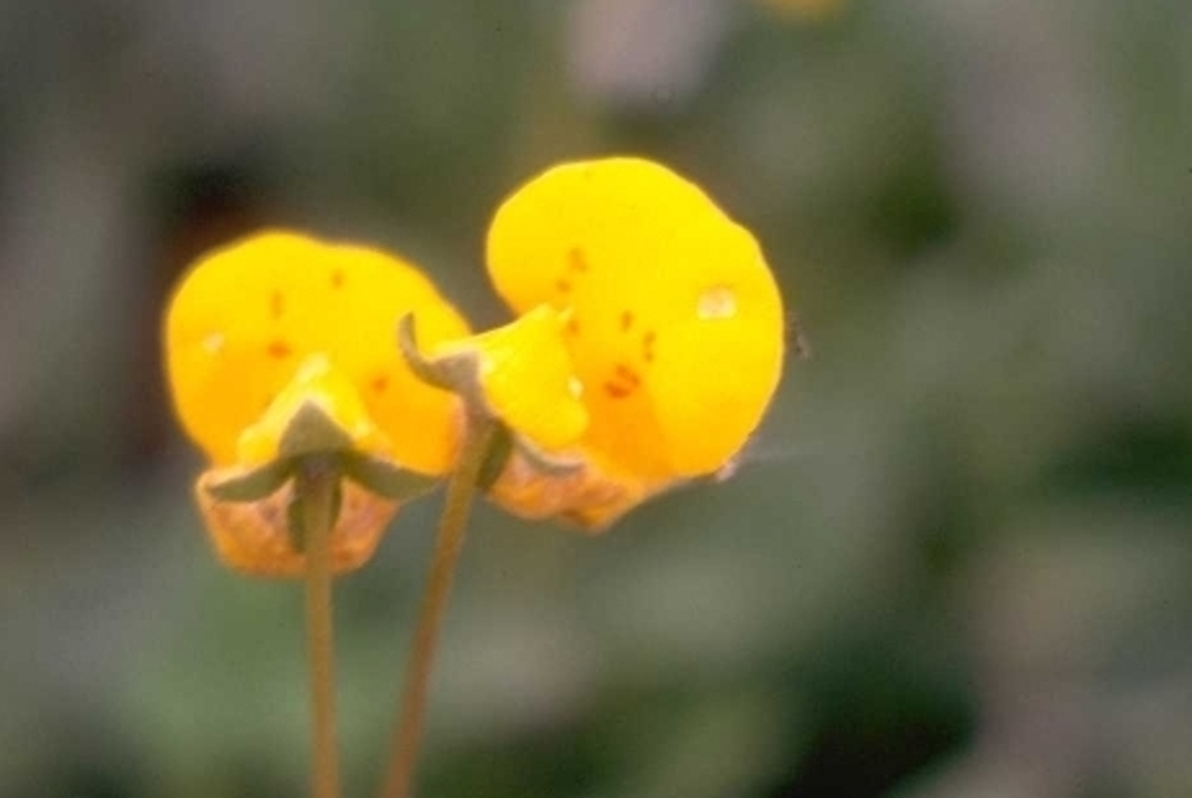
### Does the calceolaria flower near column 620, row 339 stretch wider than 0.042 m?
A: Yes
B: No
B

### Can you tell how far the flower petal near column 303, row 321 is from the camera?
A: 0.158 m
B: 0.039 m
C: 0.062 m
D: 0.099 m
A

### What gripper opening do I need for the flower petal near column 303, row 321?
0.015 m

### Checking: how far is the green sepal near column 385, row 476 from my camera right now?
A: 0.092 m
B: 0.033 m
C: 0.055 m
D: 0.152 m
D

